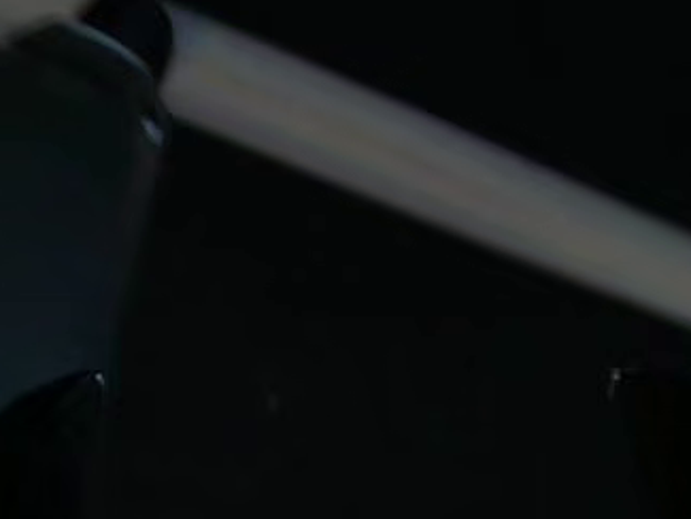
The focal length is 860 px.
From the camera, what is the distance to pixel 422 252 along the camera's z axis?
514 millimetres

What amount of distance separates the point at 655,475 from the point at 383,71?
0.411 m

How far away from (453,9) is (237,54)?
0.123 metres

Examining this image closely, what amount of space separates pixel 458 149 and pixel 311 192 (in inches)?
3.51

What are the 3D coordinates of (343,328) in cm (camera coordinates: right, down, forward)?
(-0.2, 4.2, 51.7)

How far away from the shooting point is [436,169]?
504 mm

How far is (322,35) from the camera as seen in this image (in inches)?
18.80

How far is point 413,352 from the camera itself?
52.6cm

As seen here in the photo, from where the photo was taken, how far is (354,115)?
0.492 metres

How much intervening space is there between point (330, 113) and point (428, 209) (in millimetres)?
81

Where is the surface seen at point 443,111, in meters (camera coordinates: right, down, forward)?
(0.055, -0.085, 0.497)

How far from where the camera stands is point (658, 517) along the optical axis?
9.6cm

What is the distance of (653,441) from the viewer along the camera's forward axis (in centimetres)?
9.9

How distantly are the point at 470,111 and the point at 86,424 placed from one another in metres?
0.427

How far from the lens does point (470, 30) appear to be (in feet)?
1.588

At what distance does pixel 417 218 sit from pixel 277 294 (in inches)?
3.73

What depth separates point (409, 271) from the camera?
51.5 centimetres

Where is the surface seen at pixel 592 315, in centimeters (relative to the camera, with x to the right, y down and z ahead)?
(15.2, 3.5, 53.8)
